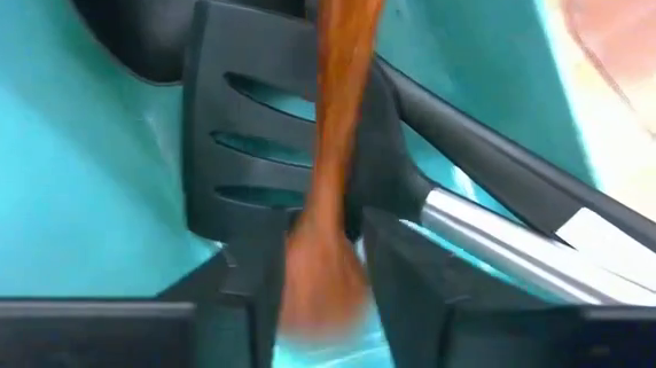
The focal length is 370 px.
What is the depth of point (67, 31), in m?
0.16
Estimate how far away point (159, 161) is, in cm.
19.8
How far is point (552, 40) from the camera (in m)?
0.11
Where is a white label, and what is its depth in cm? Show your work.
Position in the image: (588, 232)
Edge pixels: (602, 266), (624, 233)
Size in pixels = √((624 - 602)² + (266 - 233)²) = 40 px
True size ≈ 1.2 cm
Depth = focal length × true size / size in pixels = 370 × 1.2 / 40 = 11.1 cm
